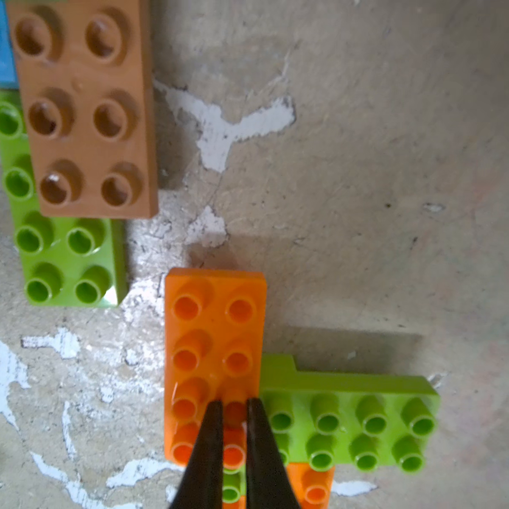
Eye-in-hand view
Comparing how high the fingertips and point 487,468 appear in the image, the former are higher.
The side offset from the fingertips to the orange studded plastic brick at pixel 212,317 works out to 0.006m to the left.
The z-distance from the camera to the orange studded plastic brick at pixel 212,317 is 0.087m.
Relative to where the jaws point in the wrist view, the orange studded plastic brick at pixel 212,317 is 0.033m up.
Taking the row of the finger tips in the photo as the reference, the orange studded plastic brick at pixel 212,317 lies above it.
